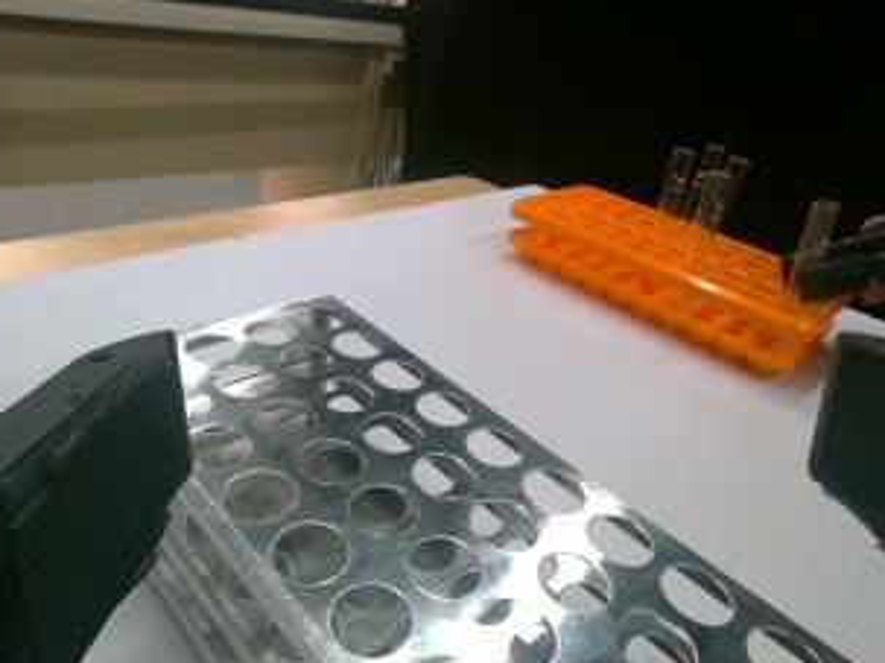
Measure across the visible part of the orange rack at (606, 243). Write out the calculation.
True span ≈ 23.9 cm
Edges: (526, 199), (816, 338)
Span in the image = sqrt((816 - 526)^2 + (338 - 199)^2) = 322 px
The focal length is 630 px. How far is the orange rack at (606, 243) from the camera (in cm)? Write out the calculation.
Depth = focal length * true span / span in the image = 630 * 23.9 / 322 = 46.8 cm
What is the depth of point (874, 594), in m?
0.270
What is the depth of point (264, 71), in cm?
159.6
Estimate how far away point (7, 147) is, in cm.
131.4
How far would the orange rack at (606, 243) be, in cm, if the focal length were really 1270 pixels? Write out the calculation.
Depth = focal length * true span / span in the image = 1270 * 23.9 / 322 = 94.3 cm
